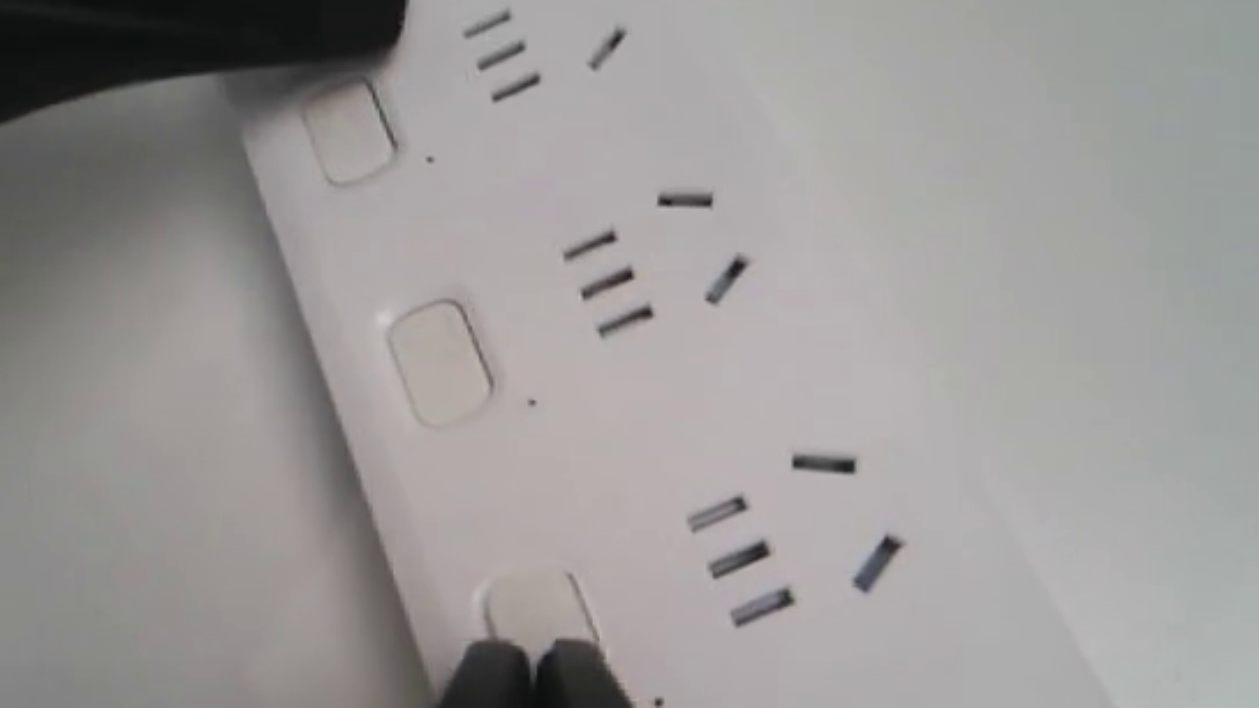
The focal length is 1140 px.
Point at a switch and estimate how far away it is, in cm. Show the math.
Position in the image: (542, 602)
Edges: (487, 628), (581, 601)
Size in pixels = √((581 - 487)² + (628 - 601)²) = 98 px
True size ≈ 1.2 cm
Distance = focal length · true size / size in pixels = 1140 · 1.2 / 98 = 14.0 cm
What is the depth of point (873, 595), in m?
0.135
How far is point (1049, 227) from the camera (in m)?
0.175
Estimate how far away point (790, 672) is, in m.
0.134
